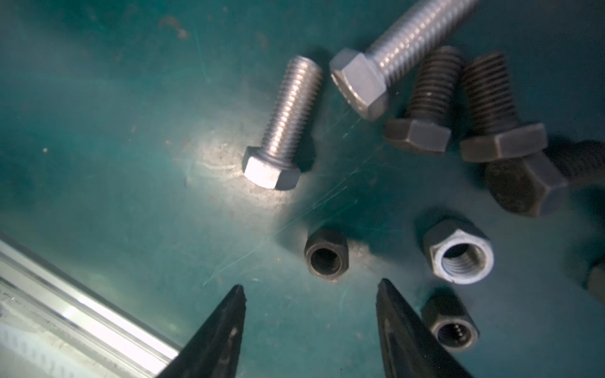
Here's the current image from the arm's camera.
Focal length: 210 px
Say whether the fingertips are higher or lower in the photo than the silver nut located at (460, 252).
lower
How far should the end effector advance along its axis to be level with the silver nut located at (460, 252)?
around 0.013 m
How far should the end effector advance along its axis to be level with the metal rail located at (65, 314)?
around 0.050 m
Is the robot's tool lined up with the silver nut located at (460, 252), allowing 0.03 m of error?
no
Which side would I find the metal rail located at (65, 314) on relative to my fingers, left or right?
left
